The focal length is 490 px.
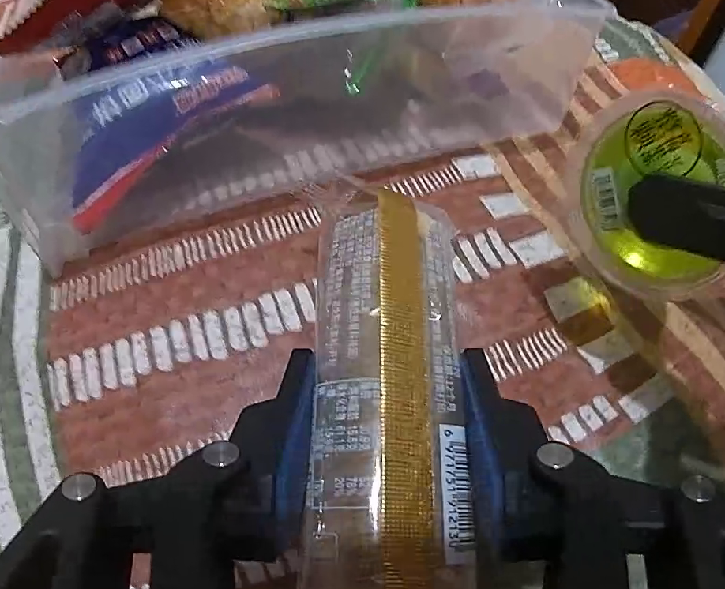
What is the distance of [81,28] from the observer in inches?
5.71

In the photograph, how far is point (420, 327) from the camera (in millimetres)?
113

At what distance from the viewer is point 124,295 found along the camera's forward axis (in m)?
0.161

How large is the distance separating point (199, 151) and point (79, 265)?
6.9 centimetres

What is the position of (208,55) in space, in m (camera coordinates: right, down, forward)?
(-0.046, -0.068, 0.125)

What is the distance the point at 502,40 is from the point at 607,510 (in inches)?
6.38

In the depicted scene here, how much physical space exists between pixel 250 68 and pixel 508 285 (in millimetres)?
116

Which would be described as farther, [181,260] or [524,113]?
[524,113]

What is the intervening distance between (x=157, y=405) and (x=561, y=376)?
5.13 inches

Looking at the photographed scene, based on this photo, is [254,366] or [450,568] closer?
[450,568]

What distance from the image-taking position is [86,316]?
156 mm

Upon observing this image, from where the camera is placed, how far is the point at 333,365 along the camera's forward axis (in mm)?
110

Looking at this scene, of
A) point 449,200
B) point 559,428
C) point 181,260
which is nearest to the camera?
point 559,428

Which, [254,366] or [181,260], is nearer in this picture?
[254,366]

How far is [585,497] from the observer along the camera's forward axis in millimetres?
67

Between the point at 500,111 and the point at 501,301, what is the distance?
0.089 meters

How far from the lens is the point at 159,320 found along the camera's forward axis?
156 mm

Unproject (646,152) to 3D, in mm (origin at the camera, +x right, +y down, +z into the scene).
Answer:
(75, -36, 109)

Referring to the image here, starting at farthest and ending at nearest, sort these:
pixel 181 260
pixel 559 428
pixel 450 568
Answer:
pixel 181 260
pixel 559 428
pixel 450 568

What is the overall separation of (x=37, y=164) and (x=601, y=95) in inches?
11.00

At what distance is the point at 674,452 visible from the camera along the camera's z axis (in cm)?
13.1

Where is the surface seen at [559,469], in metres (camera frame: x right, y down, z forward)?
(0.033, 0.031, 0.074)

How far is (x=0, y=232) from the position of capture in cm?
18.4
